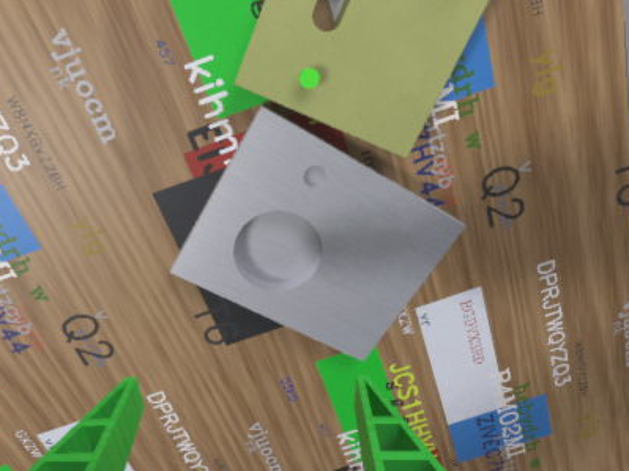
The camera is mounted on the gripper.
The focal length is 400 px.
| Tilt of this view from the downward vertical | 25 degrees |
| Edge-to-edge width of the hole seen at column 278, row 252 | 5 centimetres |
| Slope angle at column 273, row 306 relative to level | 0 degrees |
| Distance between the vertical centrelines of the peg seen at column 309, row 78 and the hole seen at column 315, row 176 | 5 centimetres |
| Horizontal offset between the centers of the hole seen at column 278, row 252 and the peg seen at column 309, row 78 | 9 centimetres |
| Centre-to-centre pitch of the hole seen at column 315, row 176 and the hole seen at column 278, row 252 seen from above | 5 centimetres |
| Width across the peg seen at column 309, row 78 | 1 centimetre |
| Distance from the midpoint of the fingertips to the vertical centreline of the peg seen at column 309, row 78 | 11 centimetres |
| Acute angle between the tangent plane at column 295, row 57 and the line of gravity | 90 degrees |
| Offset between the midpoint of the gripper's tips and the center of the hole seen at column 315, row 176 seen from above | 6 centimetres |
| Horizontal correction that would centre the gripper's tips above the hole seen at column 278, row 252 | 2 centimetres |
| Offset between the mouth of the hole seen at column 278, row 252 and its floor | 1 centimetre |
